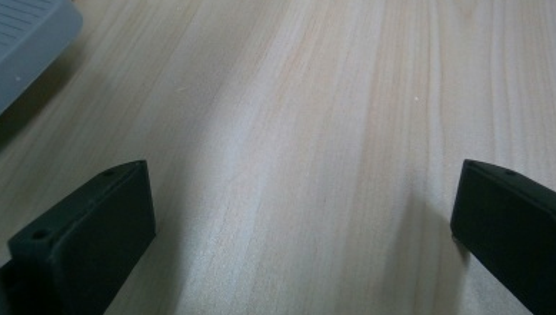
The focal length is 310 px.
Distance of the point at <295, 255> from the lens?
9.4 centimetres
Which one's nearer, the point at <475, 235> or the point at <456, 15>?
the point at <475, 235>
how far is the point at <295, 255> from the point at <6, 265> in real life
6.7 centimetres
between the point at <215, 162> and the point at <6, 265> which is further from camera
the point at <215, 162>
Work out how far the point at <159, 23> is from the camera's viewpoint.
13.6 centimetres
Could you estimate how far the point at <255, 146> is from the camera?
11.0 centimetres
